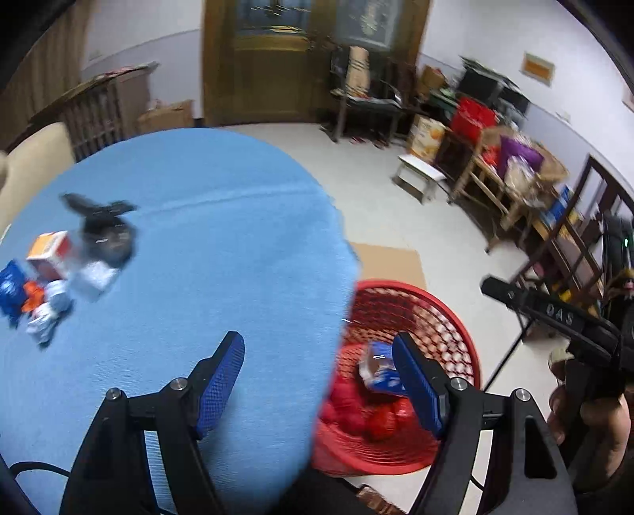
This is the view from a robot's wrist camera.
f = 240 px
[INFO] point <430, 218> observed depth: 143 cm
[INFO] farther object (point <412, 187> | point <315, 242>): point <412, 187>
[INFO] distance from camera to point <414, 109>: 194 cm
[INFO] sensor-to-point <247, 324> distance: 20 cm
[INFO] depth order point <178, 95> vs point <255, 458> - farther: point <178, 95>
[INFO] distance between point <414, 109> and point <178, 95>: 238 cm
